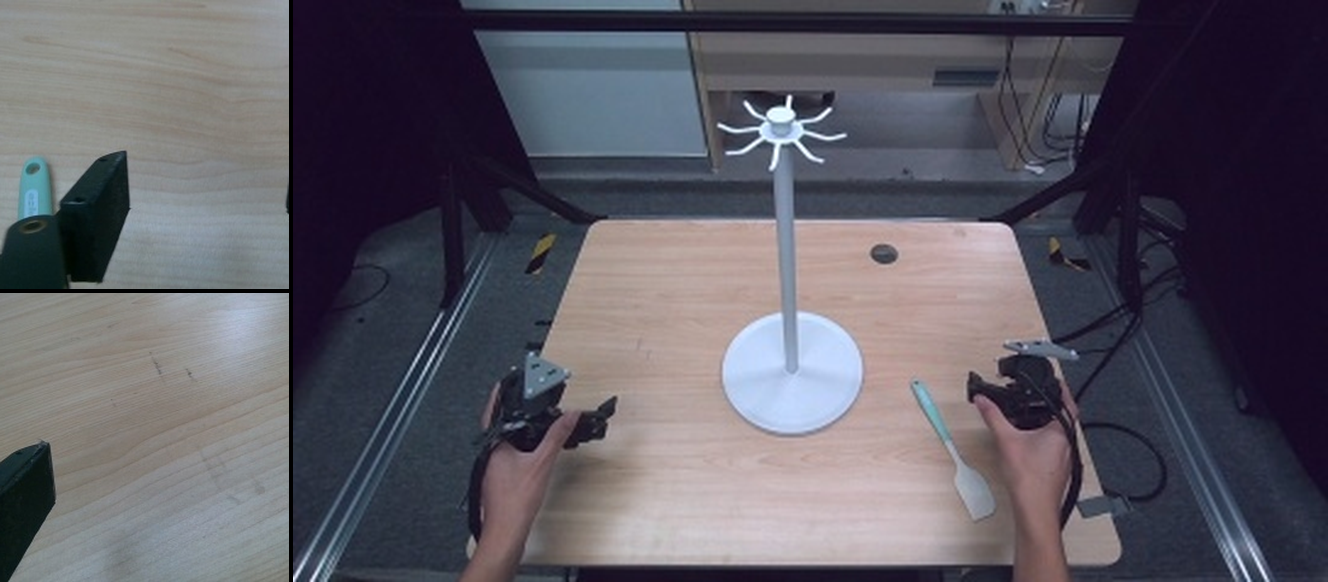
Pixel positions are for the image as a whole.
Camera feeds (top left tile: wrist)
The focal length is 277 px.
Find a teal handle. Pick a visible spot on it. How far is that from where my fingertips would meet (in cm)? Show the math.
Where the fingertips would meet: at (207, 168), depth ≈ 11.2 cm
Teal handle: at (36, 190), depth ≈ 15.3 cm
Forward = object depth - fingertip depth = 15.3 - 11.2 = 4.1 cm
Right of the fingertips ≈ -9.2 cm
Down from the fingertips ≈ 1.5 cm
Straight-line distance = √(forward² + right² + down²) = √(4.1² + (-9.2)² + 1.5²) = 10.2 cm
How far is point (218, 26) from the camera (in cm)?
22.8
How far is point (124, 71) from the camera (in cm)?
20.3
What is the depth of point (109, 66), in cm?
20.5
